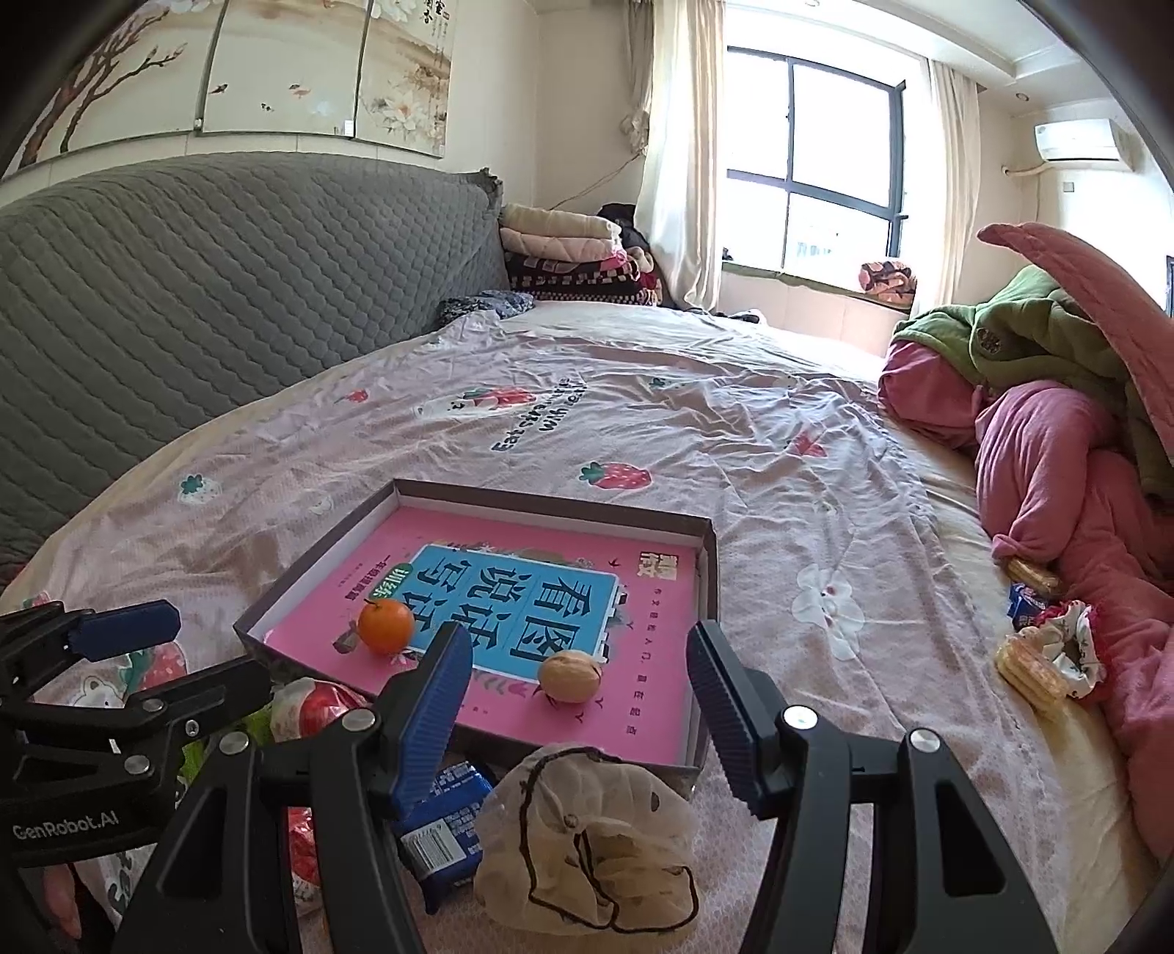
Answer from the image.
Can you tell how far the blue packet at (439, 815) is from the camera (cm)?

approx. 16.1 centimetres

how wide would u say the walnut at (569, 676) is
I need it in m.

approx. 0.035 metres

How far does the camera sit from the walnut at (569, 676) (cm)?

approx. 22.8 centimetres

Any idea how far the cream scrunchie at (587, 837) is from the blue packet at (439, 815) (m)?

approx. 0.070 metres

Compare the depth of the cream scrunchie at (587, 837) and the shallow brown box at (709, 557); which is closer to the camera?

the cream scrunchie

